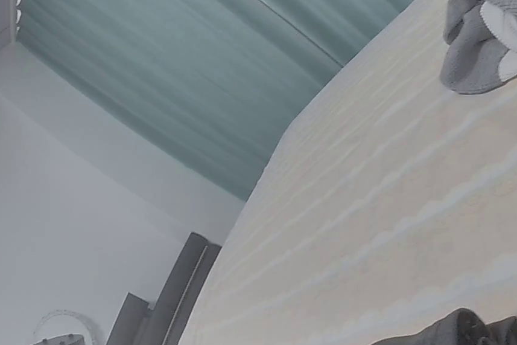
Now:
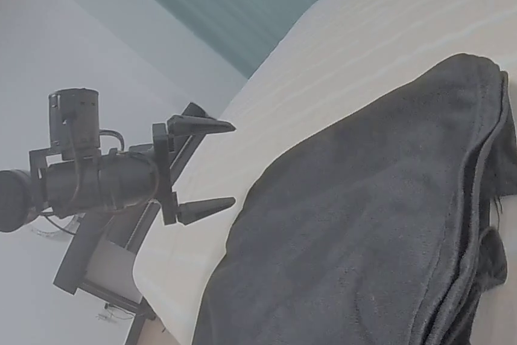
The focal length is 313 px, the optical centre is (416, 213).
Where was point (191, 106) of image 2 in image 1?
[192, 236]
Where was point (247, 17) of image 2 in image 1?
[232, 142]
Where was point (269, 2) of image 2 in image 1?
[250, 125]
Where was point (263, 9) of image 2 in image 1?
[245, 133]
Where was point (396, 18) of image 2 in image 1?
[368, 163]
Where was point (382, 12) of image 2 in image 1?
[353, 151]
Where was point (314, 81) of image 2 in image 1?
[294, 245]
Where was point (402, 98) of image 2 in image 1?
out of view
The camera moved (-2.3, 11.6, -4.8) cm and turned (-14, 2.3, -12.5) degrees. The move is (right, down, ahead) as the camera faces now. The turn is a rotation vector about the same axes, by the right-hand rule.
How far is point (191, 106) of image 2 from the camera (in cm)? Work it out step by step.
In image 1: (192, 236)
Lens distortion: too large to triangulate
Estimated depth: about 201.4 cm
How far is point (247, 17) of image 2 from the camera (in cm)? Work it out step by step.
In image 1: (232, 142)
Lens distortion: too large to triangulate
Estimated depth: about 178.0 cm
